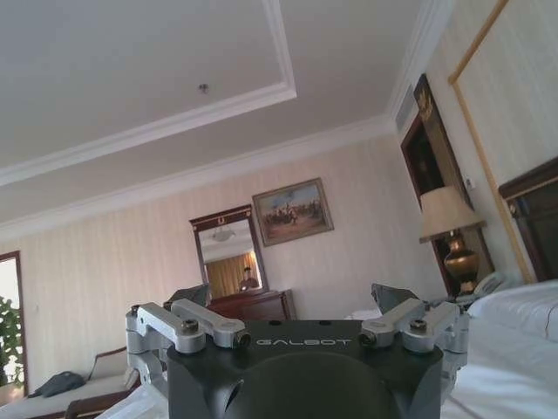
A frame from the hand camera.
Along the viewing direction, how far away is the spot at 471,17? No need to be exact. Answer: 72 inches
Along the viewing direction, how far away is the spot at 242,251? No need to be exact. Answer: 147 inches
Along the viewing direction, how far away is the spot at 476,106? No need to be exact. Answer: 79 inches
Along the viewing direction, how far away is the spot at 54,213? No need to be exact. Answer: 166 inches
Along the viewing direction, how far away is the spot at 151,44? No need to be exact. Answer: 86 inches
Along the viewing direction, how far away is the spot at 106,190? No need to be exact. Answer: 158 inches
